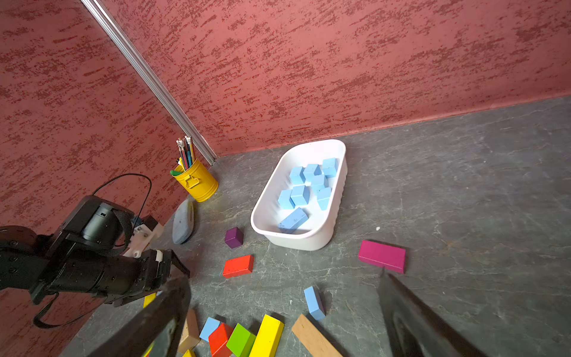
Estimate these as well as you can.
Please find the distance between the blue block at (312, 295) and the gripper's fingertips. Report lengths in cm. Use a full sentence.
The blue block at (312, 295) sits 22.2 cm from the gripper's fingertips.
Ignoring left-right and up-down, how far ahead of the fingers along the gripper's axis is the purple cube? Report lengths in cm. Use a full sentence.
The purple cube lies ahead of the gripper tips, along the gripper axis, by 27.7 cm.
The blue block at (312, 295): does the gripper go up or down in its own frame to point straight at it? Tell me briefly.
You'd move down.
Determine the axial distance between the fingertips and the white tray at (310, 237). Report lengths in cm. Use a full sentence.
Looking down the gripper's axis, the fingertips are behind the white tray by 18.6 cm.
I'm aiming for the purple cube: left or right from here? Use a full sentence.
From the hand's current position, the purple cube is to the left.
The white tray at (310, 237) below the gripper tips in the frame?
No.
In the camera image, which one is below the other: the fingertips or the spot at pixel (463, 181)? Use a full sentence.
In the camera image, the fingertips are below the spot at pixel (463, 181).
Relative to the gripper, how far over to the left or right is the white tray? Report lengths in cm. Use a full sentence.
The sideways correction needed to align the end effector with the white tray is 4.4 cm to the right.
